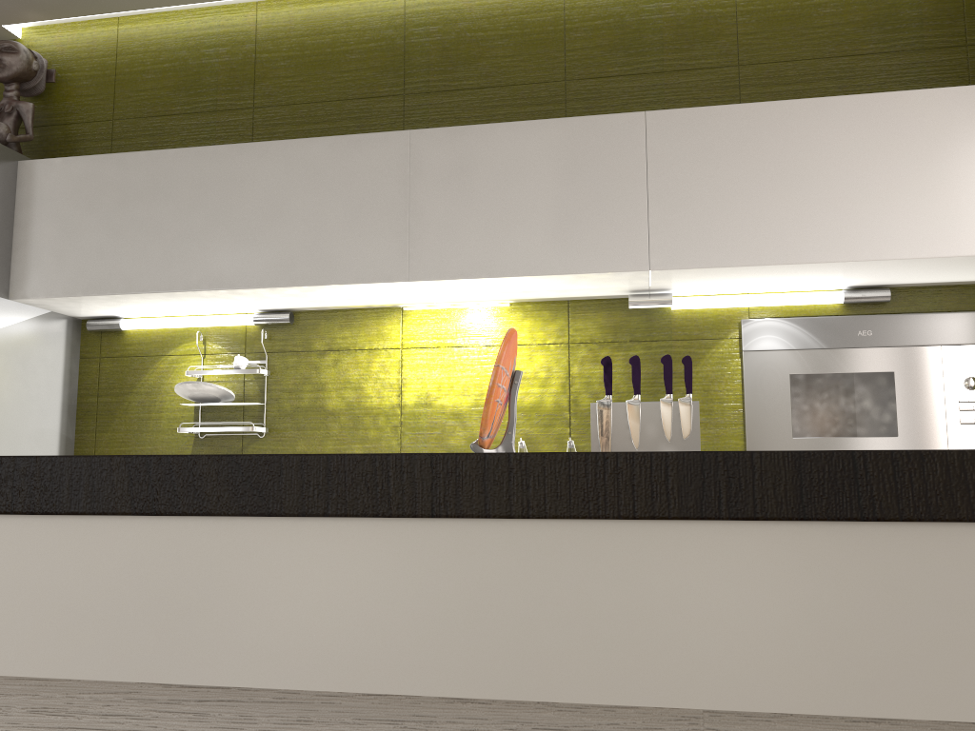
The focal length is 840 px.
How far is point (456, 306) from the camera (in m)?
2.600
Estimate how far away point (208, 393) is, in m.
2.604
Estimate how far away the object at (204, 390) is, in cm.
263.3
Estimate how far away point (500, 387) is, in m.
1.179
